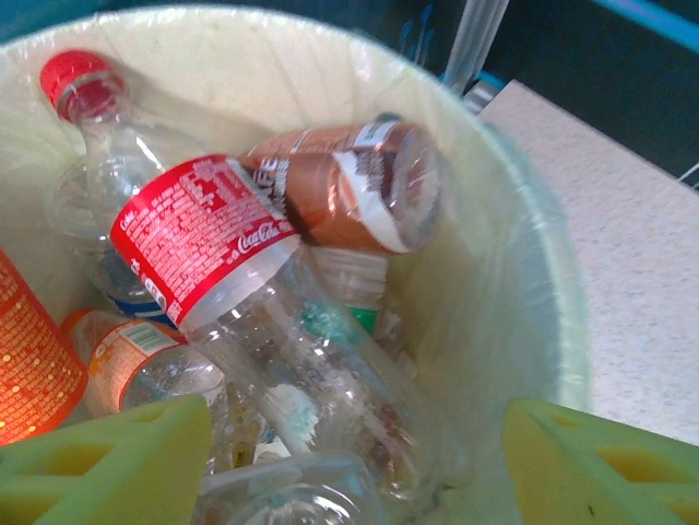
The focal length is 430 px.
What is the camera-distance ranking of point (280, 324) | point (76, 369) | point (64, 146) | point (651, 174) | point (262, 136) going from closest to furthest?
1. point (280, 324)
2. point (76, 369)
3. point (64, 146)
4. point (262, 136)
5. point (651, 174)

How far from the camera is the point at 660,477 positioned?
0.066m

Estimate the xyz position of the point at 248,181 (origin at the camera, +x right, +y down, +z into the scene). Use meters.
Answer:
(-0.042, -0.033, 0.175)

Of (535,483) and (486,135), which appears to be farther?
(486,135)

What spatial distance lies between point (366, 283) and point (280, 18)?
0.132 meters

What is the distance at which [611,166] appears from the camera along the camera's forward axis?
54.3 cm

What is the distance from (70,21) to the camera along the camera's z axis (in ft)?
0.619

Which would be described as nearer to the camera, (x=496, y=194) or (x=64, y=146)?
(x=496, y=194)

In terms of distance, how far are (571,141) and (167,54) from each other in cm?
52.3

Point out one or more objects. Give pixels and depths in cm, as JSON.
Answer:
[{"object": "red Coca-Cola label", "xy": [202, 242], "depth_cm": 15.3}]

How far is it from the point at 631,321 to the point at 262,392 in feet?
1.471

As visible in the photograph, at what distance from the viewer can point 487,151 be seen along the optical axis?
6.80 inches

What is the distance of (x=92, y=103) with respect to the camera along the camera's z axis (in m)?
0.177

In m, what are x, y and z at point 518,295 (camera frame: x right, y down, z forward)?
(0.064, 0.013, 0.162)

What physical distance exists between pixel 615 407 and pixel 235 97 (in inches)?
17.47

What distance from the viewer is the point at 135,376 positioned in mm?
195

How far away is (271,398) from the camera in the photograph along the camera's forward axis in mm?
166

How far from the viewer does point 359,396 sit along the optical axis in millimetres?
163
